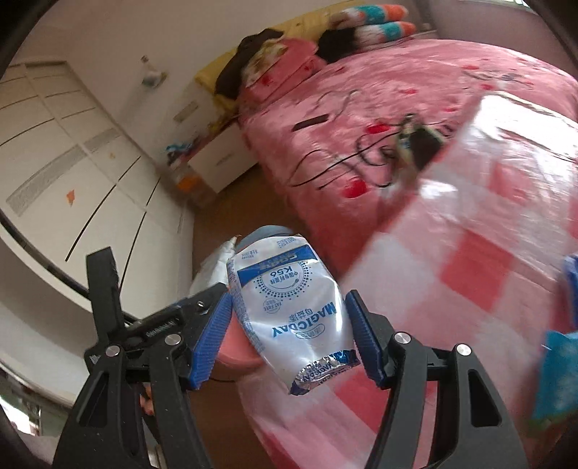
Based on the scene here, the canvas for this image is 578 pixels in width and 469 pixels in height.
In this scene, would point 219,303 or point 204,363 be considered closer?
point 204,363

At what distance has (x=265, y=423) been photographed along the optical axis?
125mm

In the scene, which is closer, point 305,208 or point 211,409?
point 305,208

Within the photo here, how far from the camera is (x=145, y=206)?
1341 millimetres

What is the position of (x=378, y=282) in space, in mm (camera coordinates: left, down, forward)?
(-64, 32, 154)

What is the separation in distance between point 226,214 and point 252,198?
0.240m

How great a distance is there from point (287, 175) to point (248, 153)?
1255 mm

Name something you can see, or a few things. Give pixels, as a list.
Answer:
- pink basin [235,350]
- wipes pack [213,271]

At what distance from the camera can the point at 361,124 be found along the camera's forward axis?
54.5cm

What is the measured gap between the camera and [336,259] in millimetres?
376

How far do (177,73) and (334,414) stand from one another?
224.4cm

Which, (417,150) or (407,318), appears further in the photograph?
(417,150)

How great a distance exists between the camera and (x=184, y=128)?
1.706 meters

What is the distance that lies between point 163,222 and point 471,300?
1.738 m

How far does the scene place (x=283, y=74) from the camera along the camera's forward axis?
1203 millimetres

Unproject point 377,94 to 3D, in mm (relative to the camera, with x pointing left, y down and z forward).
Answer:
(-306, -512, 626)

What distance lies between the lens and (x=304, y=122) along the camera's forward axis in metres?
0.739

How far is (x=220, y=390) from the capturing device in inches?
31.10
